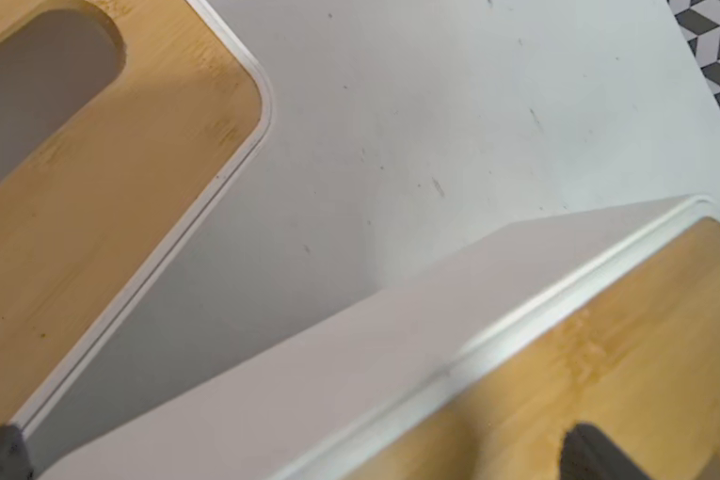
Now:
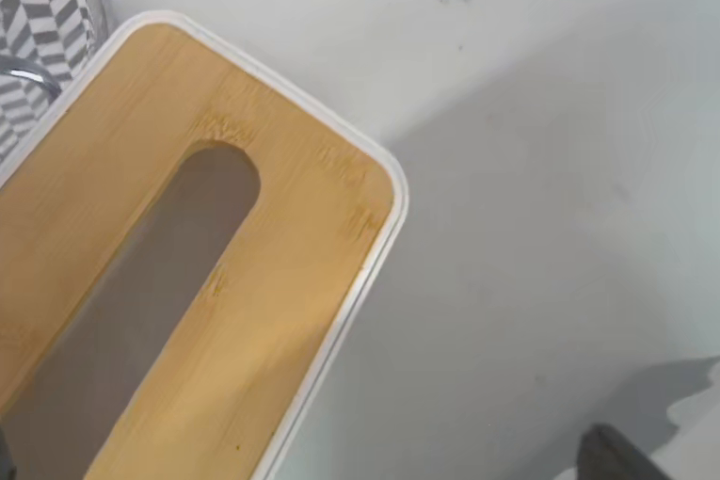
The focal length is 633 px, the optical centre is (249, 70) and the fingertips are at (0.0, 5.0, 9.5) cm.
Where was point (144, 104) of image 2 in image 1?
out of view
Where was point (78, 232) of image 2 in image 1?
out of view
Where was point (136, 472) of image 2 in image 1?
out of view
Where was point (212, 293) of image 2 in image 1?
[47, 159]
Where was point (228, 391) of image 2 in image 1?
[44, 271]
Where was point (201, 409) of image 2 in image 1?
[9, 285]
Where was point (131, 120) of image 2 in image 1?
out of view
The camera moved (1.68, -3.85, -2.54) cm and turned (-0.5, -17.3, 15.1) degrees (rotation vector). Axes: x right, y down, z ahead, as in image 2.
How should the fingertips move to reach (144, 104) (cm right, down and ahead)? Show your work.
In image 1: out of view, so can't triangulate
Depth ≈ 21.7 cm
Right of the camera = (x - centre x) · depth / focal length = (144 - 249) · 21.7 / 633 = -3.6 cm
Down from the camera = (y - centre y) · depth / focal length = (104 - 70) · 21.7 / 633 = 1.2 cm
Offset = (right, down, depth) - fingertips = (-3.6, 1.2, 21.7) - (0.0, 5.0, 9.5) = (-3.6, -3.8, 12.2) cm
Would the fingertips close on that exact spot? no
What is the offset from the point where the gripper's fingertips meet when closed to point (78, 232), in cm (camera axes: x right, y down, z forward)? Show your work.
In image 1: out of view, so can't triangulate
Depth ≈ 19.8 cm
Right of the camera ≈ -5.4 cm
Down from the camera ≈ 4.8 cm
Offset = (right, down, depth) - fingertips = (-5.4, 4.8, 19.8) - (0.0, 5.0, 9.5) = (-5.4, -0.2, 10.3) cm
Would the fingertips close on that exact spot? no
